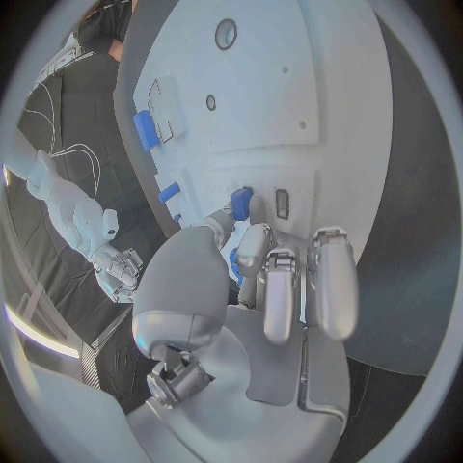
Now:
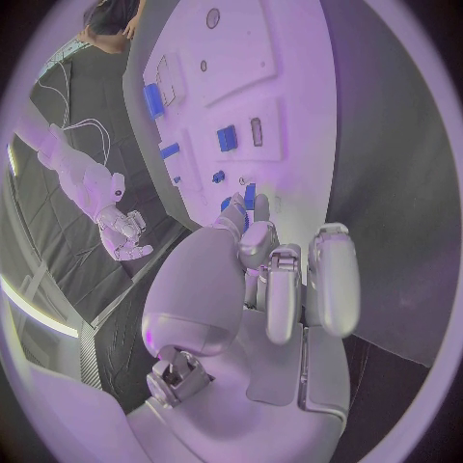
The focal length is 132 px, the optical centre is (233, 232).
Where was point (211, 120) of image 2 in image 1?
[221, 170]
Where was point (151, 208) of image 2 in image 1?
[148, 227]
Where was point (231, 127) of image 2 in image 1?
[250, 191]
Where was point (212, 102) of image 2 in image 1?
[223, 152]
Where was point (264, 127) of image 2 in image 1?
[293, 202]
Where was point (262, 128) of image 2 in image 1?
[290, 202]
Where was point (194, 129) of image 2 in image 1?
[197, 173]
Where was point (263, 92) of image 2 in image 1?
[295, 157]
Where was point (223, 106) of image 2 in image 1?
[237, 158]
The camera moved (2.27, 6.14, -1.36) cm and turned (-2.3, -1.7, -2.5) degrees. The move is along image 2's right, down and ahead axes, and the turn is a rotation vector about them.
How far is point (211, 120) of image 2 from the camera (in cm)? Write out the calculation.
Same point in image 1: (221, 170)
Lens distortion: too large to triangulate
Estimated depth ≈ 15.6 cm
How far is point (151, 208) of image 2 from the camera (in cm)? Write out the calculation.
Same point in image 1: (148, 227)
Lens distortion: too large to triangulate
Estimated depth ≈ 108.5 cm
